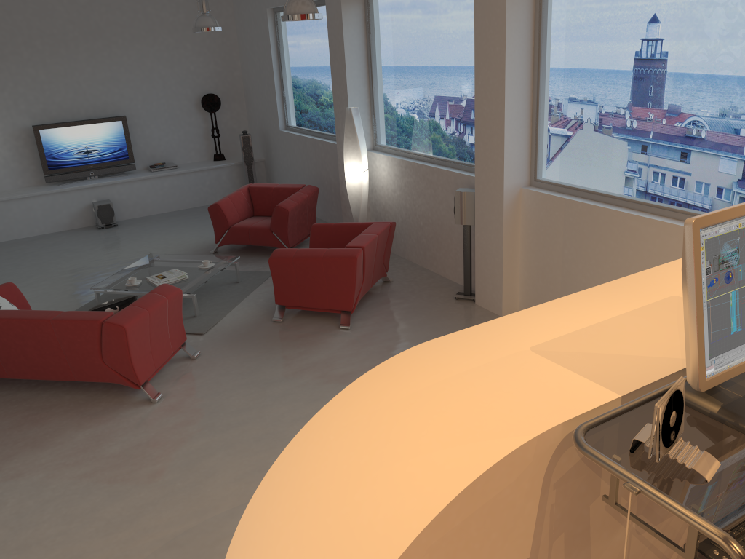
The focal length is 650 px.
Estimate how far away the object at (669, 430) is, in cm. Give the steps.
Edge pixels: (682, 376), (682, 481)
Actual size ~ 20.2 cm
Size in pixels = 481 - 376 = 105 px
Distance from the camera = focal length * actual size / size in pixels = 650 * 20.2 / 105 = 125.0 cm
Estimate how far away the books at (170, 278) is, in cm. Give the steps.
Edge pixels: (150, 282), (185, 272)
Actual size ~ 38.5 cm
Size in pixels = sqrt((185 - 150)**2 + (282 - 272)**2) = 36 px
Distance from the camera = focal length * actual size / size in pixels = 650 * 38.5 / 36 = 695.1 cm
